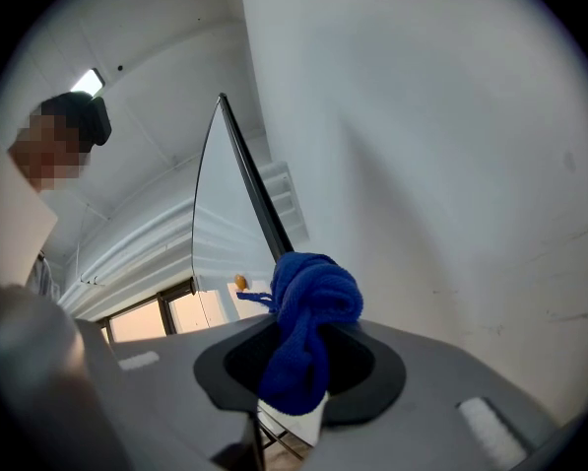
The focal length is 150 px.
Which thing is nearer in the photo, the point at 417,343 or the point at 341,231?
the point at 417,343

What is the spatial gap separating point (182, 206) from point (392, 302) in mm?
1318

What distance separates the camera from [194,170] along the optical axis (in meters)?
1.59

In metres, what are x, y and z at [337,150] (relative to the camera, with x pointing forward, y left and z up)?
(0.418, -0.132, 0.265)

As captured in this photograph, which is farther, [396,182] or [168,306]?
[168,306]

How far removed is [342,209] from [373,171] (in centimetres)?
23.4

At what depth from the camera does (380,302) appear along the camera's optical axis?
1.587 ft

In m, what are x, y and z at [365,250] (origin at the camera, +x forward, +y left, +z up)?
(0.481, -0.247, -0.052)

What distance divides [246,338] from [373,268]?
50.4 centimetres

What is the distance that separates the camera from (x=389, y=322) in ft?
1.49

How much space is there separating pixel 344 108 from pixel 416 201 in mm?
284

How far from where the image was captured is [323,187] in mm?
634

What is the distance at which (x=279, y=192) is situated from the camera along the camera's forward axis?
1.26m

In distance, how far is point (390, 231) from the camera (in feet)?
1.09

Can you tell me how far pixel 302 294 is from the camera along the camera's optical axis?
3.62 inches

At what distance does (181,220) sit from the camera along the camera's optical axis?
3.378ft

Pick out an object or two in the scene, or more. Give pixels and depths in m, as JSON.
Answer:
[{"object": "cloth", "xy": [309, 311], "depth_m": 0.091}]

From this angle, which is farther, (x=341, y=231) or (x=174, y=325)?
(x=174, y=325)
